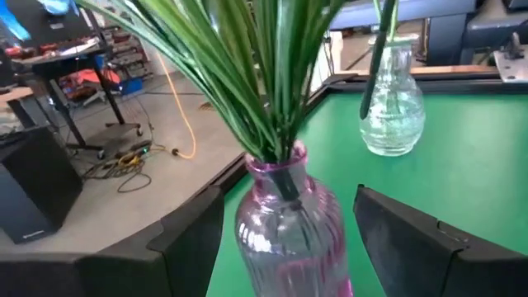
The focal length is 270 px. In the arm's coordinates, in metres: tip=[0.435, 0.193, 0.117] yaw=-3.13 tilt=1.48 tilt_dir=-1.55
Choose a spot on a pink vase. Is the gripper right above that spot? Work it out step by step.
Pink vase: pixel (289, 240)
Where the gripper would land: (303, 271)
Offset right in the picture: about -0.005 m
Offset up in the picture: about 0.006 m
Picture right, in the arm's axes = (cos(yaw), sin(yaw)) = (cos(-3.13), sin(-3.13)) = (-1.000, -0.012)
Picture up, in the arm's axes = (-sin(yaw), cos(yaw)) = (0.012, -1.000)
Move = offset right * picture right + offset up * picture up = -0.005 * (-1.000, -0.012) + 0.006 * (0.012, -1.000) = (0.005, -0.006) m
Target = tip + move = (0.435, 0.193) + (0.005, -0.006) = (0.440, 0.187) m
Distance to move = sqrt(0.005^2 + (-0.006)^2) = 0.008 m
Lined up (within 0.02 m)? 0.008 < 0.02, so yes
